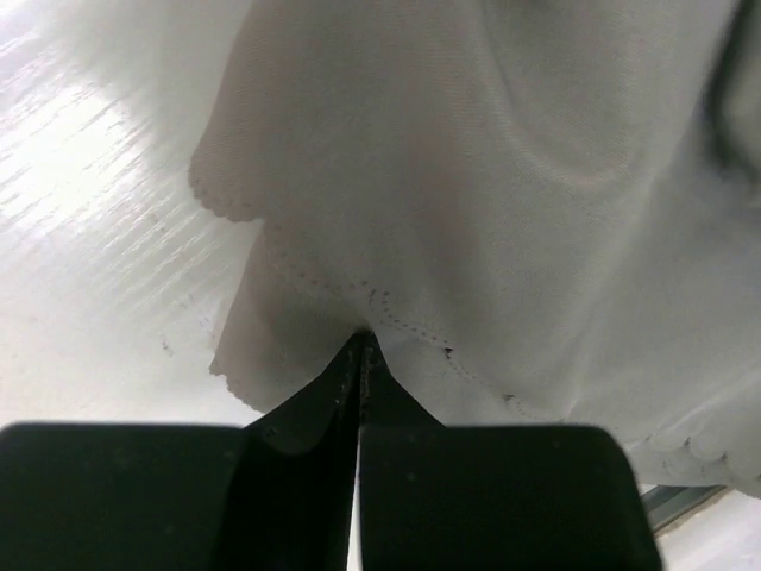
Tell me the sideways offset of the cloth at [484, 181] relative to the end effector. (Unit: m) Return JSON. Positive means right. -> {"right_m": 0.035}
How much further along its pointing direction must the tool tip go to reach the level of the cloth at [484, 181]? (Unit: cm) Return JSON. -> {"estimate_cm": 2.5}
